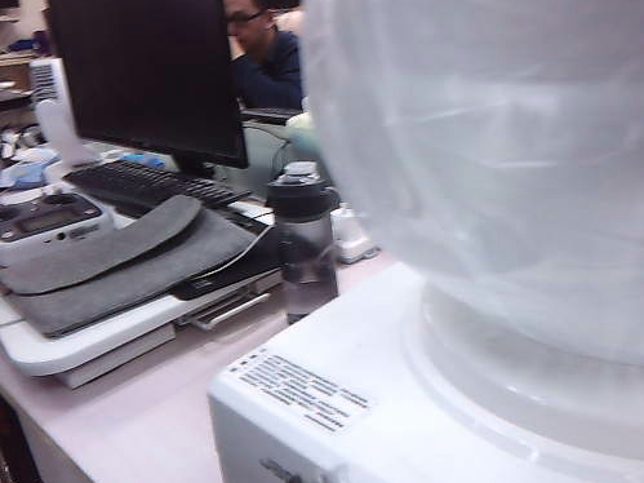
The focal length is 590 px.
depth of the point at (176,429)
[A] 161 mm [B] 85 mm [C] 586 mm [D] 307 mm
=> C
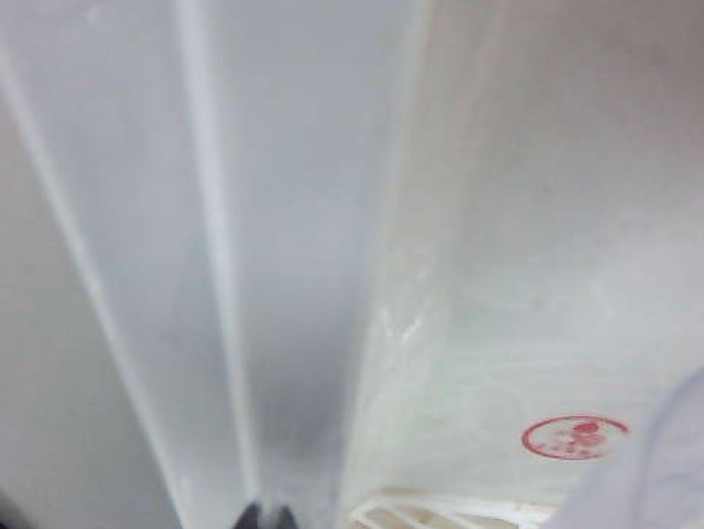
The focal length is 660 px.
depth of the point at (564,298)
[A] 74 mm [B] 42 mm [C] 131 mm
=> C
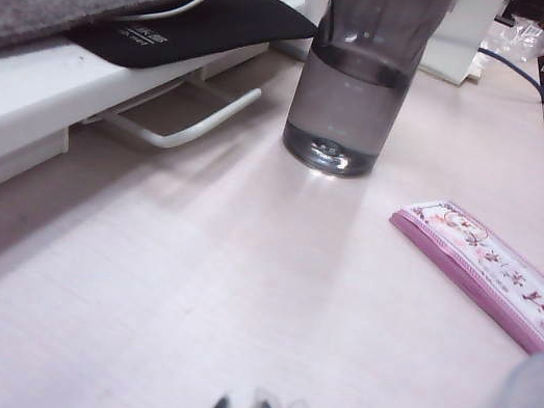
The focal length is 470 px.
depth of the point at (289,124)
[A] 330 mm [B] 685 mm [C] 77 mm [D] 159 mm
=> A
